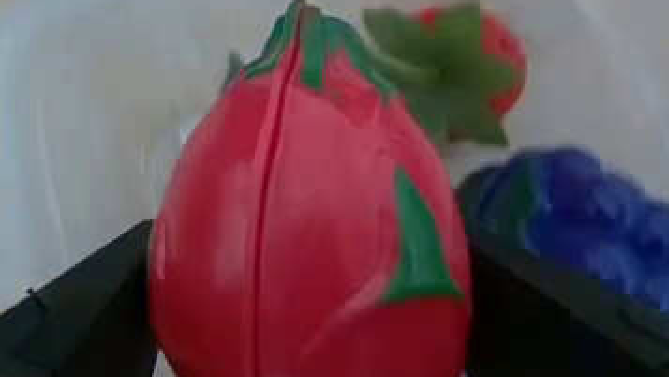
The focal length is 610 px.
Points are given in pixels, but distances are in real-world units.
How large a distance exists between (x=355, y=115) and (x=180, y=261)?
0.029 metres

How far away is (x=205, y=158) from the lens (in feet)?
0.258

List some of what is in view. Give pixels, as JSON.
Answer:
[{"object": "small red strawberry", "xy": [465, 64]}]

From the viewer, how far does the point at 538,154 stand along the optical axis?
0.126 meters

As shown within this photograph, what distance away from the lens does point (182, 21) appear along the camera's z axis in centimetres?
16.0

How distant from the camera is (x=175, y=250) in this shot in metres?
0.078

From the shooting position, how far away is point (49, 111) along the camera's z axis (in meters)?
0.153

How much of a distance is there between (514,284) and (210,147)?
0.144ft

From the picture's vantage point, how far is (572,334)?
74 mm

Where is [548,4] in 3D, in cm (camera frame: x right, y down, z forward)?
(5.7, -5.0, 17.1)

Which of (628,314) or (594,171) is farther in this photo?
(594,171)

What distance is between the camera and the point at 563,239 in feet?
0.369

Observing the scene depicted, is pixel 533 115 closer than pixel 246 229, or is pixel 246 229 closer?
pixel 246 229

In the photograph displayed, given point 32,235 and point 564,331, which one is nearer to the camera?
point 564,331

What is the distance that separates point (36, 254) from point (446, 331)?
111mm

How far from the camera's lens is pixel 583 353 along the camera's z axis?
73 mm

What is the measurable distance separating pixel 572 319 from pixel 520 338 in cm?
1.2

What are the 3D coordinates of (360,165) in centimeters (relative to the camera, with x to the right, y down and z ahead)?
(0.3, -0.3, 7.6)
